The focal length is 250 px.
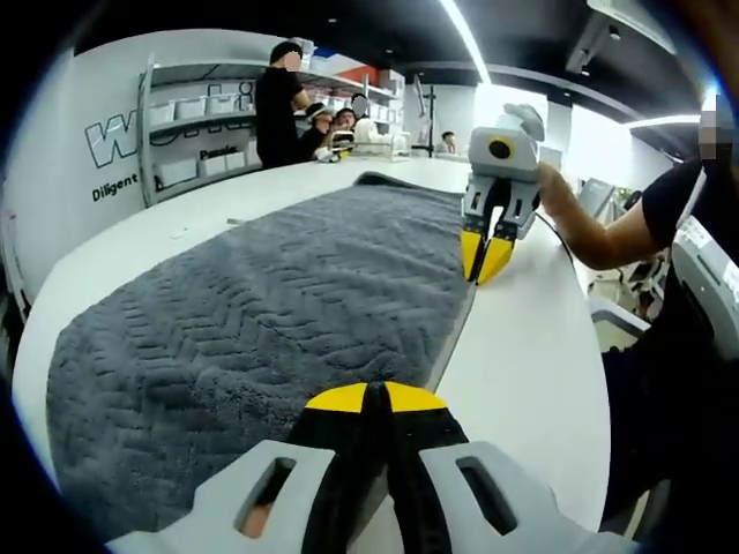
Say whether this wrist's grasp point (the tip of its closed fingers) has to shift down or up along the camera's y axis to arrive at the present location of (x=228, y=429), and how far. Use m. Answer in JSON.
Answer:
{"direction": "down", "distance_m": 0.025}

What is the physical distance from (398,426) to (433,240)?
0.790 ft

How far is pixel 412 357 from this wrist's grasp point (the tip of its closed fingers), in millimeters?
31

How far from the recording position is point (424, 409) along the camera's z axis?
85 millimetres

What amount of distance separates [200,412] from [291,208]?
1.176 ft

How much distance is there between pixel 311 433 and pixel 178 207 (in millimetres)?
742

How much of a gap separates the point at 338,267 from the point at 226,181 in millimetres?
867

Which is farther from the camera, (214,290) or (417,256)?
(417,256)

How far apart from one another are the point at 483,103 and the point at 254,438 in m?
6.41

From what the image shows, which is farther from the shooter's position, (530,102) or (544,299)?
(530,102)

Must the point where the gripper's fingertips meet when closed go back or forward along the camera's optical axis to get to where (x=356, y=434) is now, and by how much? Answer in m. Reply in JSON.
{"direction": "back", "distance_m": 0.055}

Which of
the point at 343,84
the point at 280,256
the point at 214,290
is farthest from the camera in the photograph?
the point at 343,84

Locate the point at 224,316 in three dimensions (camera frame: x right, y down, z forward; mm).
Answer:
(-112, 30, 158)

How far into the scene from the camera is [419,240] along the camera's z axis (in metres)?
0.28

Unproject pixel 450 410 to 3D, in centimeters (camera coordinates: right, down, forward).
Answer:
(4.2, 7.2, 11.5)

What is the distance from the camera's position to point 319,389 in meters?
0.12

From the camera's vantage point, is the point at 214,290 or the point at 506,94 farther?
the point at 506,94

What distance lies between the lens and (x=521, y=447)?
0.09m

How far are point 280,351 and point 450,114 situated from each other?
20.735ft

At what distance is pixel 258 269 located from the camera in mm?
217

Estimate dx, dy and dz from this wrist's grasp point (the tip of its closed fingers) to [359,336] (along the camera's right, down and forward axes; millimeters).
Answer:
(-6, -13, 28)

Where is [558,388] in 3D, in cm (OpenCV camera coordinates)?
(12.3, 7.4, 11.7)

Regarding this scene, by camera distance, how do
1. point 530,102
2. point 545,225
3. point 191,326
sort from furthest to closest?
point 530,102 > point 545,225 > point 191,326

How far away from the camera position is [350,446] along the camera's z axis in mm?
63

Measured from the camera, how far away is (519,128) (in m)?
0.18

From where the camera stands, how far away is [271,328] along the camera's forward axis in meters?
0.15

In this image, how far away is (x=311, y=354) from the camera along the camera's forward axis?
136 mm
